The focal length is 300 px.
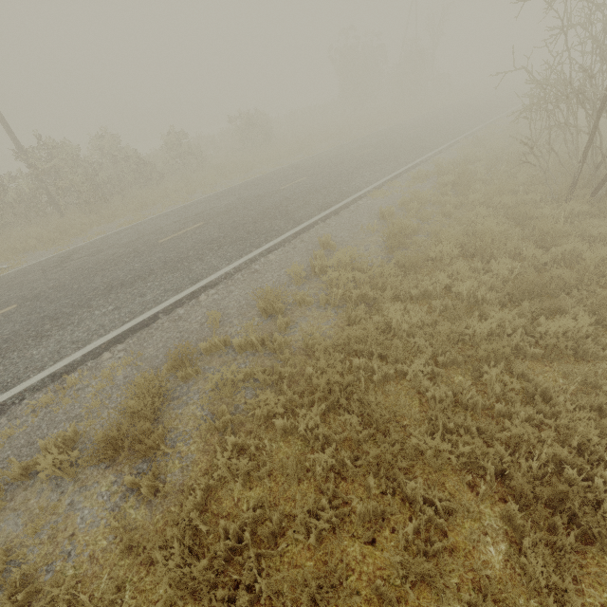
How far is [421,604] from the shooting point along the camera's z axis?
285cm

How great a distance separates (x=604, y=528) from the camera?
113 inches

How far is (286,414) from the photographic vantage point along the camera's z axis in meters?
4.64

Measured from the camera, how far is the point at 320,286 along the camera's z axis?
7.13 m

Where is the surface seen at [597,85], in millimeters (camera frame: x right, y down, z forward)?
(7813, -5794, 8078)

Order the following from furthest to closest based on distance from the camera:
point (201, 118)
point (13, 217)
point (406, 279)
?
1. point (201, 118)
2. point (13, 217)
3. point (406, 279)

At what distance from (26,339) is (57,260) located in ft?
16.2

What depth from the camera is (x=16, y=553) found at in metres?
3.32

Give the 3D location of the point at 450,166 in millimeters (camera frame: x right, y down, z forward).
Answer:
(6006, -5581, 12359)

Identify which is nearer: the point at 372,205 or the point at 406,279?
the point at 406,279

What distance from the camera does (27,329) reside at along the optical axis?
6969 mm

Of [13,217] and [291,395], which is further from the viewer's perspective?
[13,217]

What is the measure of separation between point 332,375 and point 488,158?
1279 centimetres

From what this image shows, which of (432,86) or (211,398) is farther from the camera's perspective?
(432,86)

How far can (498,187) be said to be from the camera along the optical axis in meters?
9.26

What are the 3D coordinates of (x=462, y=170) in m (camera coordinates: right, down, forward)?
(5.59, -4.69, 10.67)

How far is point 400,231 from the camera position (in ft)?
26.1

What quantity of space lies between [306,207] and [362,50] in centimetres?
3430

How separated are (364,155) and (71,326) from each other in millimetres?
15434

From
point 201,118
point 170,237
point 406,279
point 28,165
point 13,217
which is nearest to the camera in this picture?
point 406,279
